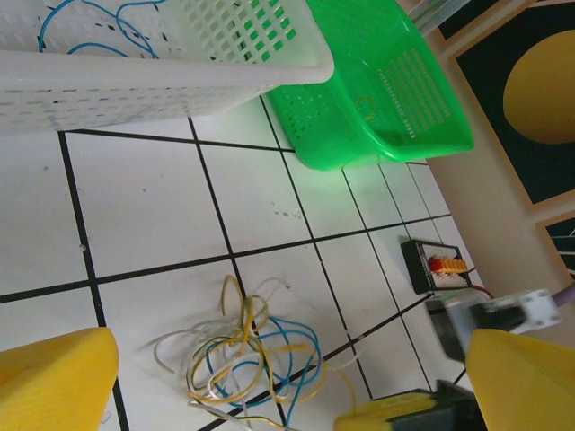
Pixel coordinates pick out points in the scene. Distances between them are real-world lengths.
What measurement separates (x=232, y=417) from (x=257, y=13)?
30.7 centimetres

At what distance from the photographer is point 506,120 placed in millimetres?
626

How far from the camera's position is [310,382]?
275mm

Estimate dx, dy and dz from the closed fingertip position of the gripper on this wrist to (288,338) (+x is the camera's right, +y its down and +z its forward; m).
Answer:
(0.001, 0.060, 0.184)

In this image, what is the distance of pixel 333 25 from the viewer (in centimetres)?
50.5

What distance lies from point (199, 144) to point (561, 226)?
0.608m

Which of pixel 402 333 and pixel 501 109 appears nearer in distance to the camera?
pixel 402 333

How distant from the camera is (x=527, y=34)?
0.598 meters

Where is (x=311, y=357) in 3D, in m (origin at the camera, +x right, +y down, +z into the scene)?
(0.020, 0.112, 0.284)

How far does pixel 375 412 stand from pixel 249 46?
0.293 meters

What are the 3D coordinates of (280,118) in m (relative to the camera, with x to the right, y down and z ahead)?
(-0.005, -0.105, 0.378)

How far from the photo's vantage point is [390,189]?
0.503 meters

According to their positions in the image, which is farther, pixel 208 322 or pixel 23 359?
pixel 208 322

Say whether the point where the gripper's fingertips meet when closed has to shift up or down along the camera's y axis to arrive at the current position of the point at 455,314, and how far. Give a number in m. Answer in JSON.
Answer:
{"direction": "down", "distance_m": 0.024}

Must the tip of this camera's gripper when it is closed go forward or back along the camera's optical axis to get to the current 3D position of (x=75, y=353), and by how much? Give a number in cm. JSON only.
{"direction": "back", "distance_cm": 1.7}

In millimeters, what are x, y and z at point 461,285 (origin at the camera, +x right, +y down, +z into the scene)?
(248, 97, 498)

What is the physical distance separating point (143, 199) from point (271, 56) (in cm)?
15.9

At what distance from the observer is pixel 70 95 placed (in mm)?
157

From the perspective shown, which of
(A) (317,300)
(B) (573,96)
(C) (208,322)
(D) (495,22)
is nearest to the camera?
(C) (208,322)

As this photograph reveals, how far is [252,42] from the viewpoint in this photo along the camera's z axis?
0.987 ft

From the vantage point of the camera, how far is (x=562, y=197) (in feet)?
1.902

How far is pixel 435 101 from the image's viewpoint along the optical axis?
57.3 cm

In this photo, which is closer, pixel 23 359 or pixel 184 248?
pixel 23 359

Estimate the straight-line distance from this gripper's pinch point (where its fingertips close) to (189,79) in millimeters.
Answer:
129

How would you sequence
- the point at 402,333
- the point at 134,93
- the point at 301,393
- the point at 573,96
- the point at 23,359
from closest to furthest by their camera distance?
1. the point at 23,359
2. the point at 134,93
3. the point at 301,393
4. the point at 402,333
5. the point at 573,96

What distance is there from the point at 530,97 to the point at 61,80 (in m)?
0.707

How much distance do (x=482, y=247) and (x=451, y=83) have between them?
0.320 m
